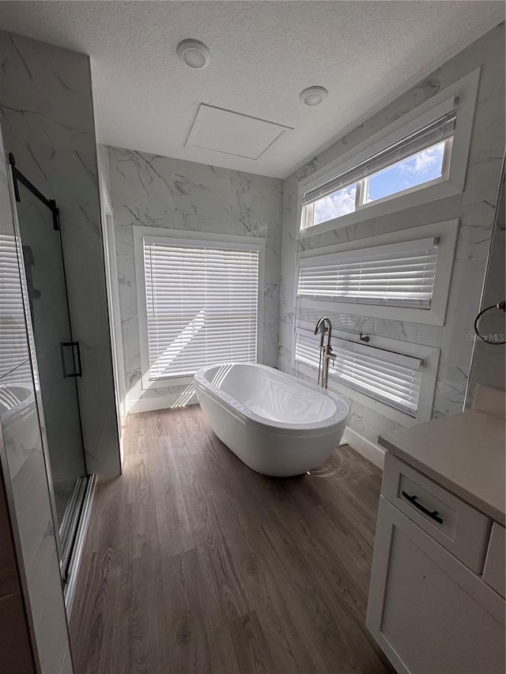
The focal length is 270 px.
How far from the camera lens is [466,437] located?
97cm

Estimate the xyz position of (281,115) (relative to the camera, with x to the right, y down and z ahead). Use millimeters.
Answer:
(228, -1749, 2145)

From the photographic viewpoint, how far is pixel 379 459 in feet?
7.35

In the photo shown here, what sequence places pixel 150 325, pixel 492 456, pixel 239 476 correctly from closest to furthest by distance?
1. pixel 492 456
2. pixel 239 476
3. pixel 150 325

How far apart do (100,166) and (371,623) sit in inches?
121

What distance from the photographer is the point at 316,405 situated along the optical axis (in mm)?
2354

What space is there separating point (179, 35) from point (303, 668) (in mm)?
3045

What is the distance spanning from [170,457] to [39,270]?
5.58ft

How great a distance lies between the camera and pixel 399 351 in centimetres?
200

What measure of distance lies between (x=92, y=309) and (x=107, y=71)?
5.01ft

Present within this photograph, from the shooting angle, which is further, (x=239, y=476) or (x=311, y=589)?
(x=239, y=476)

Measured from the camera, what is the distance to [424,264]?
1816 millimetres

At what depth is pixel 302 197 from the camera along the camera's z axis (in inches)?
118

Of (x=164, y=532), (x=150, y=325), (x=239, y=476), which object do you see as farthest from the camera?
(x=150, y=325)

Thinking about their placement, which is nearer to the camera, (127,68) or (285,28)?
(285,28)

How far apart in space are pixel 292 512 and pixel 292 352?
184cm

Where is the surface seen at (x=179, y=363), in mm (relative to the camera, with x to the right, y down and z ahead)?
(-892, 315, 3275)

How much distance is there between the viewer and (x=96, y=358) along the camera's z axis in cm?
195

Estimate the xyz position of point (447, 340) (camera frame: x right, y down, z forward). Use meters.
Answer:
(1.22, 0.02, 1.71)

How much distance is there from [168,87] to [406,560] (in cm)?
285

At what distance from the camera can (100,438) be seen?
2.02 meters

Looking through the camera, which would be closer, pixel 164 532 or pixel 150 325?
pixel 164 532

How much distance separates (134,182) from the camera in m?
2.77
